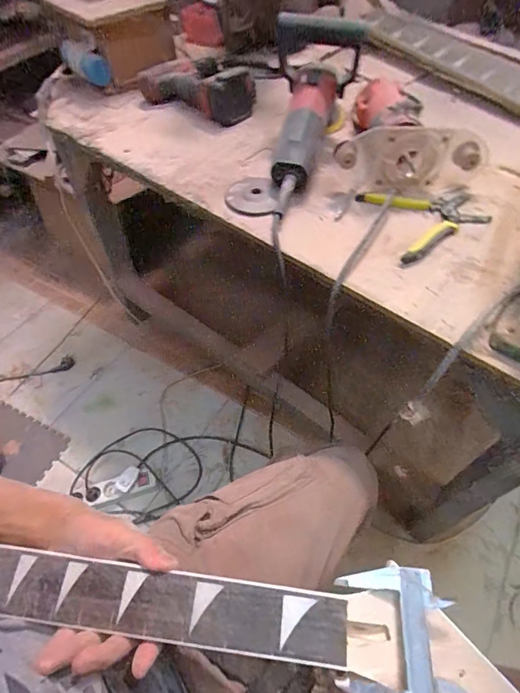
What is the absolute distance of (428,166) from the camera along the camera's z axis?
53.8cm

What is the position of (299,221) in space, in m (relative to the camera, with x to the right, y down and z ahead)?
(0.053, -0.170, 0.534)

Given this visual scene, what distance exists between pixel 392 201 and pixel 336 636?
485mm

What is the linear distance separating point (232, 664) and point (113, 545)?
0.183 metres

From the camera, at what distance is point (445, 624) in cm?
27.8

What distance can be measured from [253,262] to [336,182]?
2.013 ft

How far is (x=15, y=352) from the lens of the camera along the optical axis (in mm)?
1280

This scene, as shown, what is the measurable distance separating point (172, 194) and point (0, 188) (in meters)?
1.204

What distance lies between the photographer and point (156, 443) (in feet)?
3.530

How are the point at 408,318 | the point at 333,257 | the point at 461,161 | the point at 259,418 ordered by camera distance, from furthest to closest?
the point at 259,418
the point at 461,161
the point at 333,257
the point at 408,318

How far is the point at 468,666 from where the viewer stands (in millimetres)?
268

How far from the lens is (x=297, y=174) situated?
54.2cm

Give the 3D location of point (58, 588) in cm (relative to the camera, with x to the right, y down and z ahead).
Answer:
(-16.6, 19.9, 32.4)

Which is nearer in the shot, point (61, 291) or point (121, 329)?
point (121, 329)

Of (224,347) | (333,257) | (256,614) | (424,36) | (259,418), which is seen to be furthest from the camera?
(224,347)

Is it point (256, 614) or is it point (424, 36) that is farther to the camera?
point (424, 36)

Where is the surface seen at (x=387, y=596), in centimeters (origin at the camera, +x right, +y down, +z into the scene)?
(9.2, 18.1, 28.5)

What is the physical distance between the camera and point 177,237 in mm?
1241

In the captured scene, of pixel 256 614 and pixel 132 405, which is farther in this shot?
pixel 132 405

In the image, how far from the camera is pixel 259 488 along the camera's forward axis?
20.09 inches

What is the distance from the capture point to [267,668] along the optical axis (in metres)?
0.382

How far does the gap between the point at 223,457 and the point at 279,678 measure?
0.704 meters

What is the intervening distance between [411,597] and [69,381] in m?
1.181
